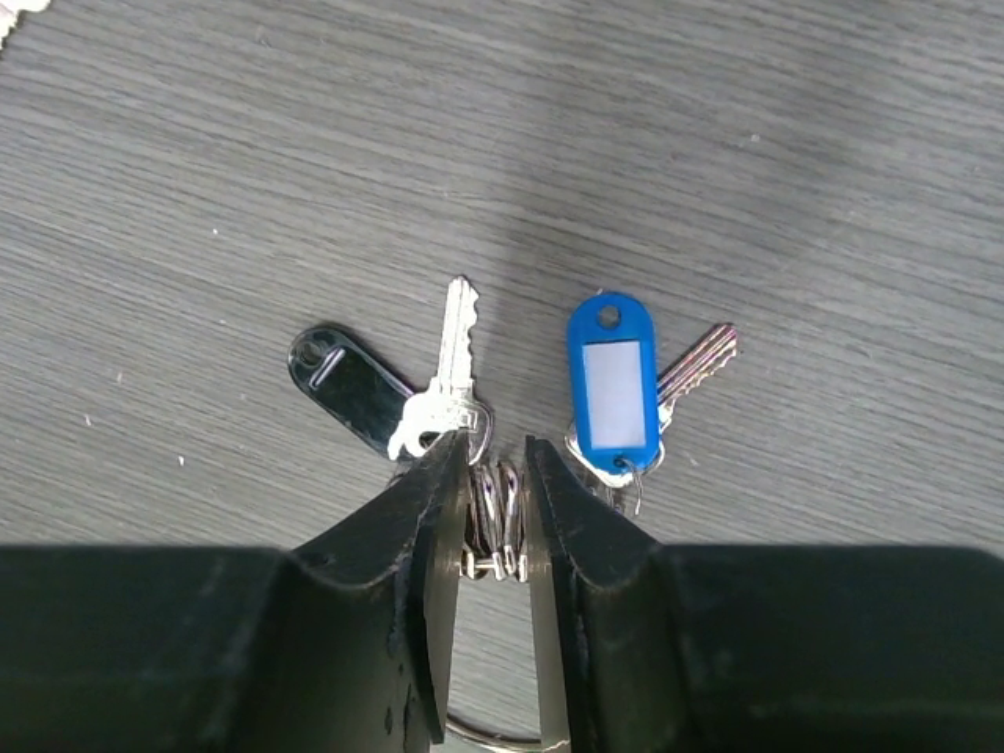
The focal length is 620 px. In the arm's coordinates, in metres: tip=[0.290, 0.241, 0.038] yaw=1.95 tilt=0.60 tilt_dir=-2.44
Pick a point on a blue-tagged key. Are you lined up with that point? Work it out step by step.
Blue-tagged key: pixel (612, 330)
Going straight down, the gripper lands at: (512, 415)
Offset right in the image ≈ 0.027 m
Offset up in the image ≈ 0.026 m
Image right, in the arm's axes = (cos(yaw), sin(yaw)) = (cos(1.95), sin(1.95)) = (-0.370, 0.929)
Image up, in the arm's axes = (-sin(yaw), cos(yaw)) = (-0.929, -0.370)
Move = offset right × image right + offset up × image up = 0.027 × (-0.370, 0.929) + 0.026 × (-0.929, -0.370) = (-0.034, 0.015) m
Goal = tip + move = (0.290, 0.241) + (-0.034, 0.015) = (0.256, 0.256) m
Distance to move = √((-0.034)² + 0.015²) = 0.037 m
Lined up (within 0.02 m)? 0.037 ≥ 0.02, so no
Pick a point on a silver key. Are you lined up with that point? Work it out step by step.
Silver key: pixel (447, 407)
Going straight down, the gripper lands at: (512, 415)
Offset right in the image ≈ -0.018 m
Offset up in the image ≈ 0.002 m
Image right, in the arm's axes = (cos(yaw), sin(yaw)) = (cos(1.95), sin(1.95)) = (-0.370, 0.929)
Image up, in the arm's axes = (-sin(yaw), cos(yaw)) = (-0.929, -0.370)
Move = offset right × image right + offset up × image up = -0.018 × (-0.370, 0.929) + 0.002 × (-0.929, -0.370) = (0.005, -0.017) m
Goal = tip + move = (0.290, 0.241) + (0.005, -0.017) = (0.295, 0.224) m
Distance to move = √(0.005² + (-0.017)²) = 0.018 m
Lined up (within 0.02 m)? 0.018 < 0.02, so yes
